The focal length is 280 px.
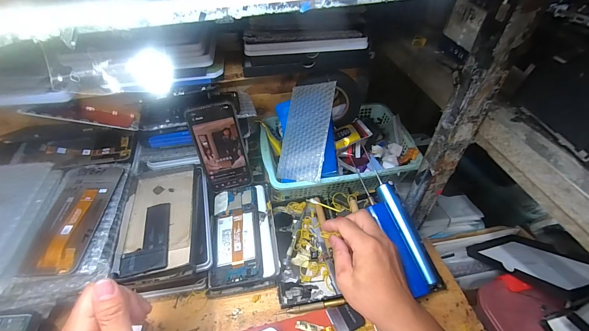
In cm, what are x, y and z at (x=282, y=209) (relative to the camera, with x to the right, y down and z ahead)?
(-2.1, 7.8, 49.0)

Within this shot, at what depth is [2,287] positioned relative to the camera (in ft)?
0.992

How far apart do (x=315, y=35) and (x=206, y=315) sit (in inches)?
16.32

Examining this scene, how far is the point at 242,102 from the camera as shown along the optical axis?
1.574ft

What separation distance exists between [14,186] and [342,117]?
509 millimetres

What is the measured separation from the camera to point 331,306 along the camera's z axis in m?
0.377

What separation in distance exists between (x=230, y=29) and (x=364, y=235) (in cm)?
34.7

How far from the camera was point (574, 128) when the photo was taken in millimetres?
256

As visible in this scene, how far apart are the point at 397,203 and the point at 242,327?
0.280 metres

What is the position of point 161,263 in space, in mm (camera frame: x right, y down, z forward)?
(-170, 125, 355)

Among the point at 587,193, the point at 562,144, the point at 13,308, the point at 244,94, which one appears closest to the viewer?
the point at 587,193

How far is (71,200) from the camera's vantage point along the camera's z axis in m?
0.373

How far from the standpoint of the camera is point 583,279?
1.224ft

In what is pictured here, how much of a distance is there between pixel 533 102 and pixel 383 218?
218 millimetres

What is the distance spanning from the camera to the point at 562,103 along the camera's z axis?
0.874 feet

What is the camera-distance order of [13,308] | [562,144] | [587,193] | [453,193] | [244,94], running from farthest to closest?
1. [453,193]
2. [244,94]
3. [13,308]
4. [562,144]
5. [587,193]

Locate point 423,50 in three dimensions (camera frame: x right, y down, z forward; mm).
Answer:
(189, -169, 409)

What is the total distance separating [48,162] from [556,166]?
1.991 feet

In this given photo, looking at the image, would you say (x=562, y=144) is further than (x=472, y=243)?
No

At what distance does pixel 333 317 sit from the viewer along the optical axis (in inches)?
14.81

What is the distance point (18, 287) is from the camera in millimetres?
321

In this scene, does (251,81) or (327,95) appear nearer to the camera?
(327,95)

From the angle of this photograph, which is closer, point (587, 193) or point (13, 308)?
point (587, 193)
